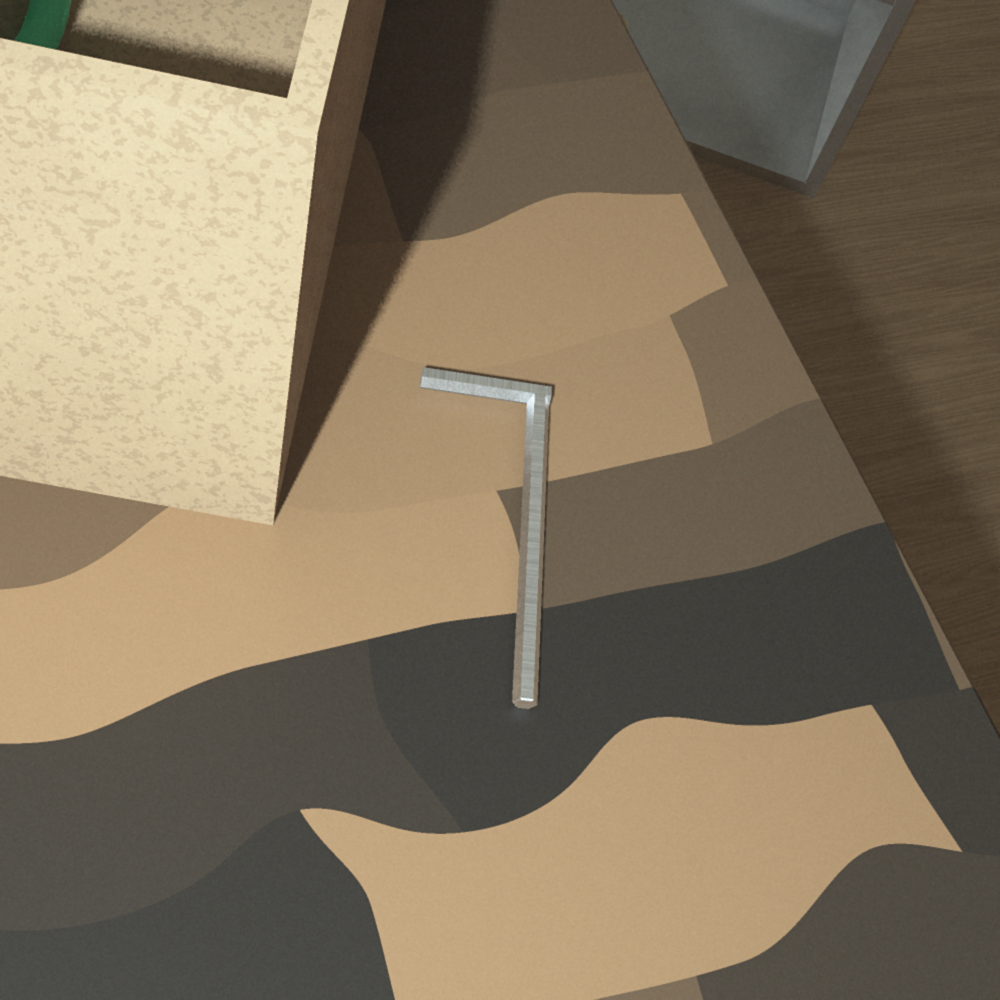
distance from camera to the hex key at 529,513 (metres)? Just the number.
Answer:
0.345
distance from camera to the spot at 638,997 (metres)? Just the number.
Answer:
0.297
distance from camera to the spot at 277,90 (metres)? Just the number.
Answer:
0.403
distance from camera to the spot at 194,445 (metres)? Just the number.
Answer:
0.314
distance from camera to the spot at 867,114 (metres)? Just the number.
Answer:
1.723
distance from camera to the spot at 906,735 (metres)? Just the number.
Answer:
0.338
